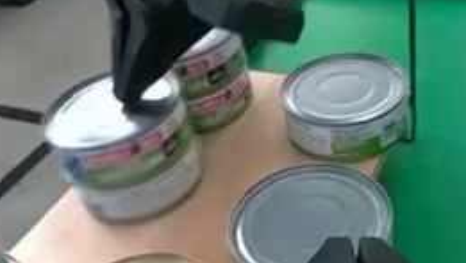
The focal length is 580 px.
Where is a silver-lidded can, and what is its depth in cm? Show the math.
Location: (309, 226)
Opposite edges: (237, 258), (377, 182)
Apparent size = √((377 - 237)² + (258 - 182)²) = 159 px
Physical size ≈ 8.6 cm
Depth = focal length × physical size / apparent size = 580 × 8.6 / 159 = 31.4 cm
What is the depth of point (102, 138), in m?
0.332
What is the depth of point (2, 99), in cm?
233.7
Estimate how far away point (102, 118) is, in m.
0.347
